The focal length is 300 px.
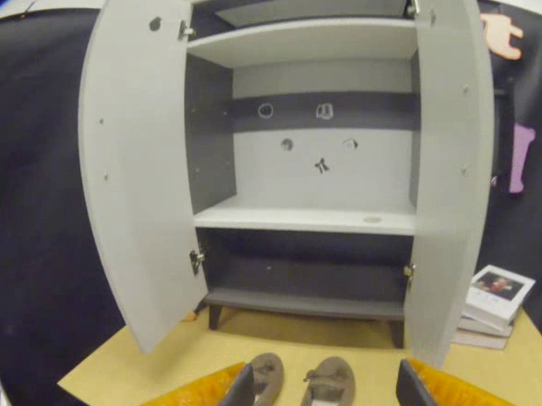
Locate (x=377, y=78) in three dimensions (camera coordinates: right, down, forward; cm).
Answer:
(26.5, -39.4, 70.2)

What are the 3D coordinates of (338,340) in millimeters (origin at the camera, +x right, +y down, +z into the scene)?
(152, 362, 609)

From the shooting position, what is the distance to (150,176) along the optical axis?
49.7cm

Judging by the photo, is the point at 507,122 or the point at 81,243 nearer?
the point at 507,122

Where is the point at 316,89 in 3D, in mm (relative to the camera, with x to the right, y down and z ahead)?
(111, -360, 762)

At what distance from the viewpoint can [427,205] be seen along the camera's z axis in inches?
16.49

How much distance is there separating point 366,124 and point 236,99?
0.379 m

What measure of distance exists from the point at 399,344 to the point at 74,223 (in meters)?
1.281

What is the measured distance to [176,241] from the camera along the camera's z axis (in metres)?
0.569

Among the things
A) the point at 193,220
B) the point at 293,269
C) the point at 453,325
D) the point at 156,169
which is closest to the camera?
the point at 453,325

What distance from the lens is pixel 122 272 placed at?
414 millimetres

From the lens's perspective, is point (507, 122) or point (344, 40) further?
point (507, 122)

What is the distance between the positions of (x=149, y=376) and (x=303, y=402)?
371 millimetres

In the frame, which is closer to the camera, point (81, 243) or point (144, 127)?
point (144, 127)

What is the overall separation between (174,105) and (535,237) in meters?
1.274

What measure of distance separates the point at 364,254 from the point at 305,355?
35.6cm

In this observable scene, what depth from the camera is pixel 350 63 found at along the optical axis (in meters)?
0.714

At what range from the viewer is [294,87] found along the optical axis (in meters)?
0.777

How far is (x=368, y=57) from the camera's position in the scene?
27.03 inches

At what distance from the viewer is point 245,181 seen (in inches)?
34.63

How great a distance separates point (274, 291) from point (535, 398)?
673 mm

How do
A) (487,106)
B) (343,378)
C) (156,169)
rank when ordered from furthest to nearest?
(156,169) > (343,378) > (487,106)

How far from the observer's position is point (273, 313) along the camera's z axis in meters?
0.743
